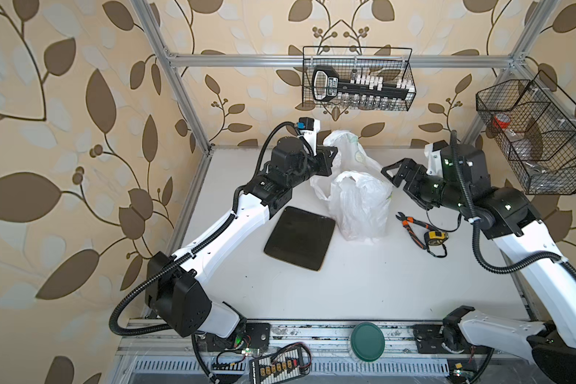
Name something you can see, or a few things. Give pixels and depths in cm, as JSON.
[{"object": "black tool in basket", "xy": [326, 86], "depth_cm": 86.3}, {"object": "black square tray", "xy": [303, 238], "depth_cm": 93.2}]
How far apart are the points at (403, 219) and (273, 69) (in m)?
0.72
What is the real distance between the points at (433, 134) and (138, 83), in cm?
112.2
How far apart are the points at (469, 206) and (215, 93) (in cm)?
96.9
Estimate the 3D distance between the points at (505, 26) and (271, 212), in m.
0.94
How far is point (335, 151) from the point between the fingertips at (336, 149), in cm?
1.3
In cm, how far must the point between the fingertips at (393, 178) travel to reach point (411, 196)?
8.4
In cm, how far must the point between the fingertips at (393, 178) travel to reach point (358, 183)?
8.7
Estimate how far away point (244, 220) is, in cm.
50.1
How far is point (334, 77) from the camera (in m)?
0.84
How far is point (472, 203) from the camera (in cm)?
46.9
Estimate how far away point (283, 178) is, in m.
0.57
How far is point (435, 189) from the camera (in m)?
0.54
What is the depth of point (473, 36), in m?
0.89
